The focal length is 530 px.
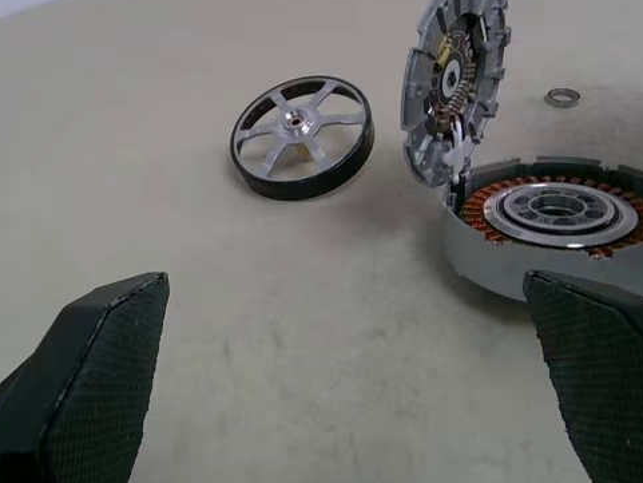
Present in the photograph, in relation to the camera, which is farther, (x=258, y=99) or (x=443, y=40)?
(x=258, y=99)

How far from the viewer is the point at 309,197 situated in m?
0.267

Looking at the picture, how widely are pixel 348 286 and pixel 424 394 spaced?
5.7 cm

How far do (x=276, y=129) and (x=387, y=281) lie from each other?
0.105 metres

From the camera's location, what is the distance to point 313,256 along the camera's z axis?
23.7 centimetres

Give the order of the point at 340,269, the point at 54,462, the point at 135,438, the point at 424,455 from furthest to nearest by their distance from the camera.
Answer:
the point at 340,269
the point at 424,455
the point at 135,438
the point at 54,462

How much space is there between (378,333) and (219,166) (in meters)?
0.144

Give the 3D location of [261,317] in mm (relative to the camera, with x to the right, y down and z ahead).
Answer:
(-25, 31, 212)

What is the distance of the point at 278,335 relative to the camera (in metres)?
0.205

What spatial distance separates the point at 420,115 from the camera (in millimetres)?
196

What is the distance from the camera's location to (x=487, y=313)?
0.207m

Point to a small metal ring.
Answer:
(564, 97)

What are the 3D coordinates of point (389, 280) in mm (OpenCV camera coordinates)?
(28, 16, 223)

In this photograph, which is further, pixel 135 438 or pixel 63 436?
pixel 135 438

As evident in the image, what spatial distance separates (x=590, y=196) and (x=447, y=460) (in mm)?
121

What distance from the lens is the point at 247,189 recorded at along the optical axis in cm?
27.8

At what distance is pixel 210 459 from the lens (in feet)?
0.553

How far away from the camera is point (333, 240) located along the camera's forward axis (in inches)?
9.58
